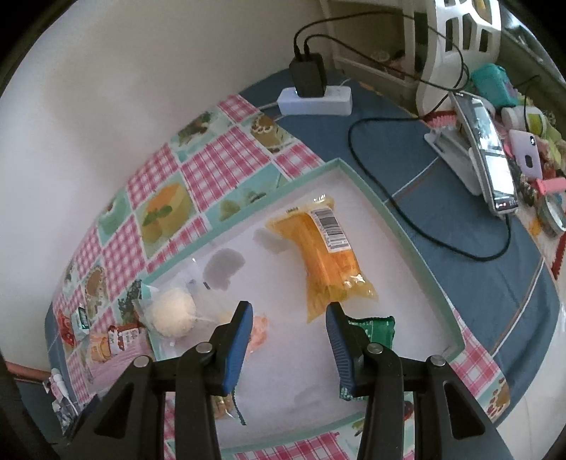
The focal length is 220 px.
* **the spot at (177, 177)/the spot at (265, 221) closer to camera:** the spot at (265, 221)
* **true distance the spot at (126, 263) to the spot at (414, 148):** 468 mm
* **more distant: the spot at (246, 278) or the spot at (188, 233):** the spot at (188, 233)
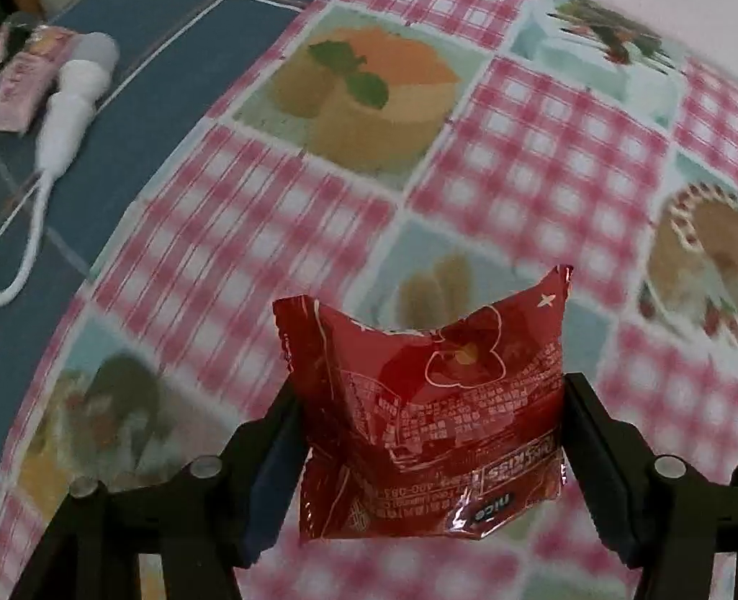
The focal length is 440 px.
* **the spot at (641, 171)/the spot at (95, 521) closer to camera:** the spot at (95, 521)
* **true distance the spot at (304, 576) to the spot at (95, 521):** 126 mm
* **more distant: the spot at (304, 576) or the spot at (532, 380):** the spot at (304, 576)
